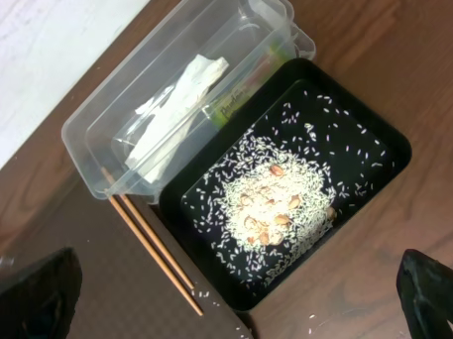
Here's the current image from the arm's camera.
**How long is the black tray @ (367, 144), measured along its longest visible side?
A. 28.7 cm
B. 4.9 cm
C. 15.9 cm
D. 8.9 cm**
A

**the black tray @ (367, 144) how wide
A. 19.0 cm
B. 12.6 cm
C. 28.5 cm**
A

